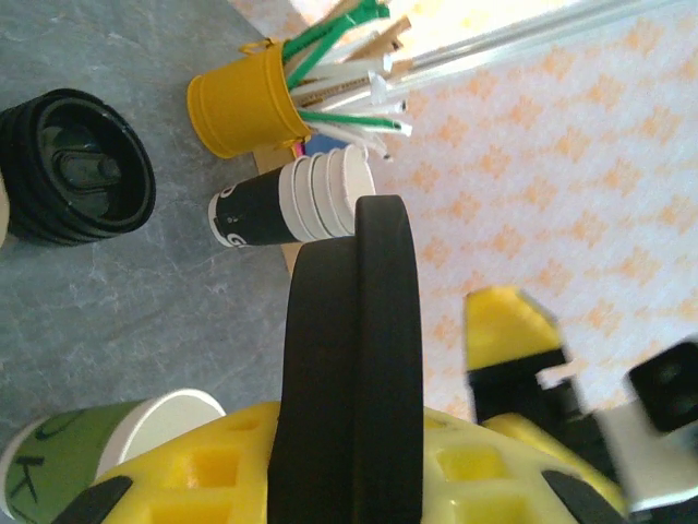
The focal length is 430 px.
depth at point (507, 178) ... 73.2cm.
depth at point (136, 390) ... 33.6cm.
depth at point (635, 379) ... 22.5cm.
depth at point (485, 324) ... 24.2cm.
